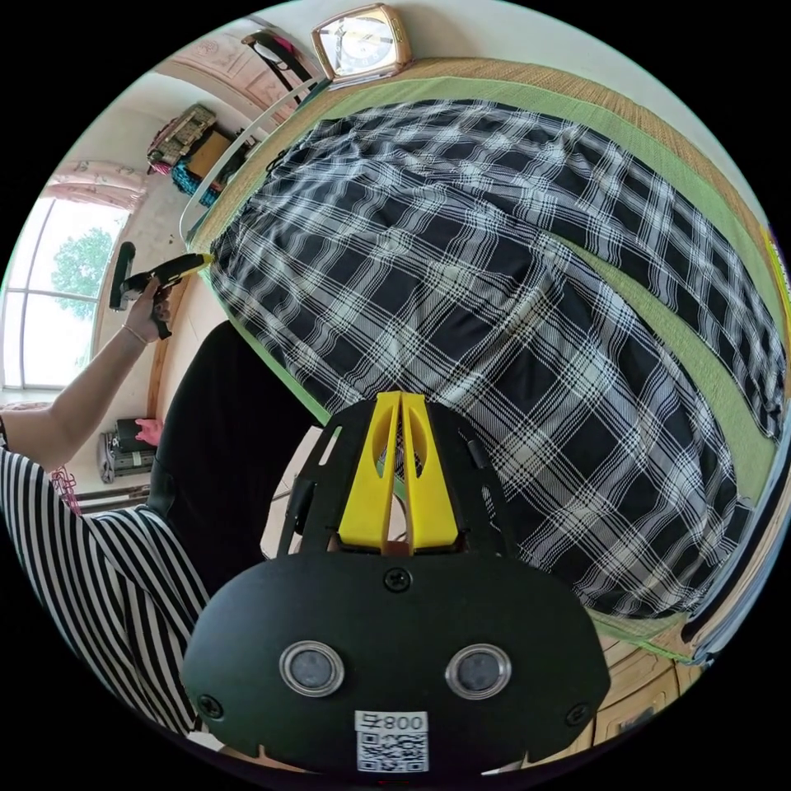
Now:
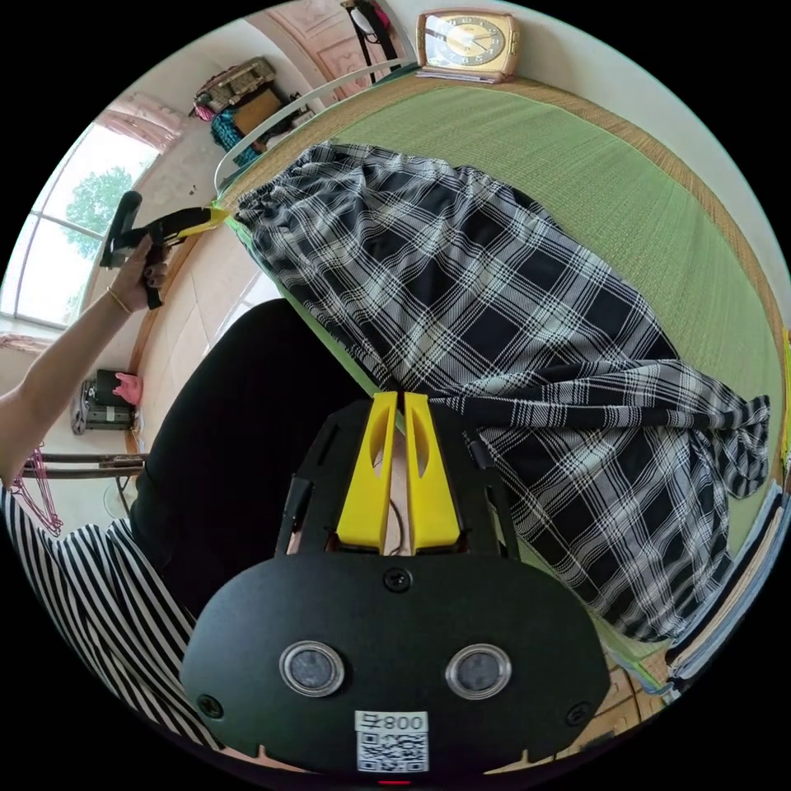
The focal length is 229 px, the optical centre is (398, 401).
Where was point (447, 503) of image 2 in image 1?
on the gripper
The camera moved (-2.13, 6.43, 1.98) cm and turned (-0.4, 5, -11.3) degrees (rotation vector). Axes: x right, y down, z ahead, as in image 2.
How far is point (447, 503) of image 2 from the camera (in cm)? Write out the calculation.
In image 1: it moves with the camera, so can't triangulate
Depth ≈ 6.7 cm
